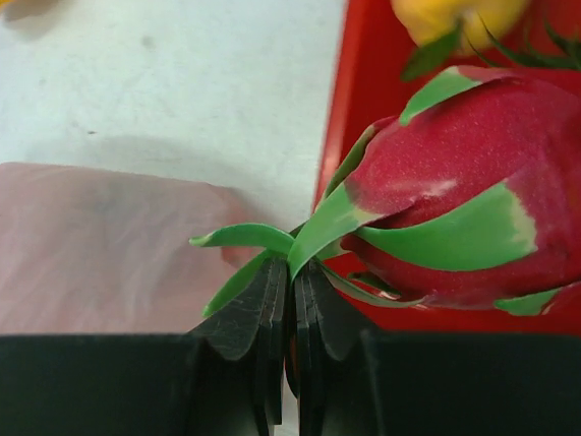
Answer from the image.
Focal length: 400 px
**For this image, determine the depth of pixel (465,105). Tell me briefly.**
Relative to the camera, pixel (465,105) sits at a depth of 13 cm.

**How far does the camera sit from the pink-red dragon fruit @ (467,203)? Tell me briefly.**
The camera sees the pink-red dragon fruit @ (467,203) at a depth of 11 cm.

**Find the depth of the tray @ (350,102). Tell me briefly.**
The tray @ (350,102) lies at roughly 23 cm from the camera.

